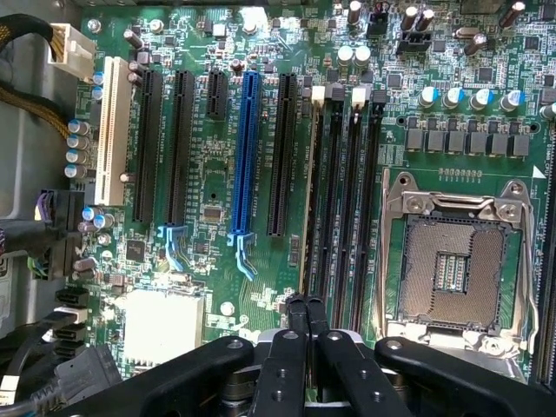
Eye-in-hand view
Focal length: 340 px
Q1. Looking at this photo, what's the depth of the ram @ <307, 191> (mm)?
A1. 189 millimetres

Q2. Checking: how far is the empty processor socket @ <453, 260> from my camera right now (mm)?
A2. 180 millimetres

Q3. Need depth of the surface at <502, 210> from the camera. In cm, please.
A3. 17.2 centimetres

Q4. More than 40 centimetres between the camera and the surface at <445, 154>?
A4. no

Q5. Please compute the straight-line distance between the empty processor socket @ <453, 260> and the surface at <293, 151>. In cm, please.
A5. 10.4 centimetres

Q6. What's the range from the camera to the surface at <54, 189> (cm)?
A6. 19.0 centimetres

